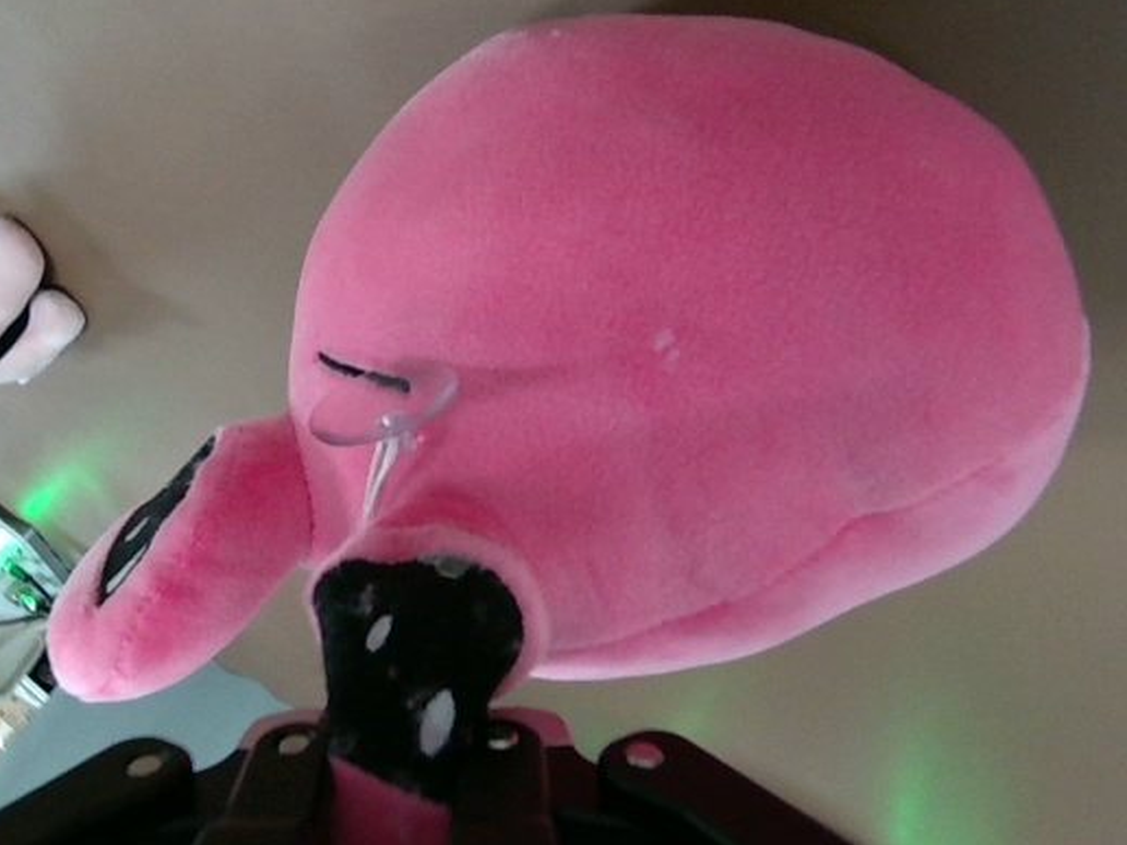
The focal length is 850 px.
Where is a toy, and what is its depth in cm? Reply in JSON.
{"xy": [695, 311], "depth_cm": 14.5}
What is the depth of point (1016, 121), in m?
0.203
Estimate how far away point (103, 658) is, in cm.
14.6
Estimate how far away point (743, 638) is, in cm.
15.7
